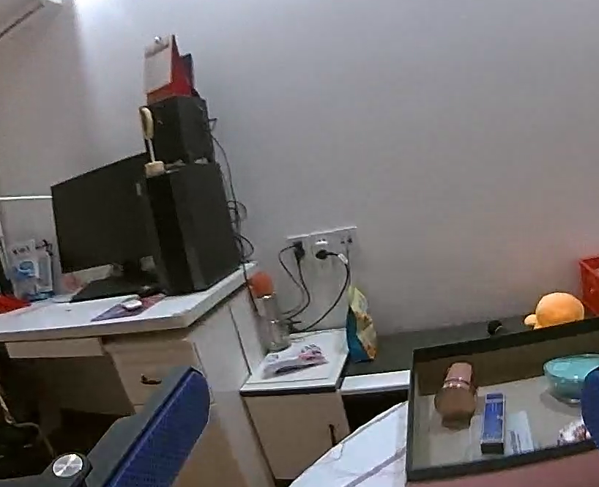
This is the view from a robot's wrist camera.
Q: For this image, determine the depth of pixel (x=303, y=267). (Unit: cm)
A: 155.9 cm
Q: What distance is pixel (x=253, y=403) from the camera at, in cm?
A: 128.6 cm
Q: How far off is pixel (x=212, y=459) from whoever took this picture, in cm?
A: 119.5 cm
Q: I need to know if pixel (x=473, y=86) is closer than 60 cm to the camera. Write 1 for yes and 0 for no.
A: 0
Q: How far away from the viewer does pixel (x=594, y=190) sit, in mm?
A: 1249 mm
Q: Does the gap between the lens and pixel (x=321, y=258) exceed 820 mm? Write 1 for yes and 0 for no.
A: 1
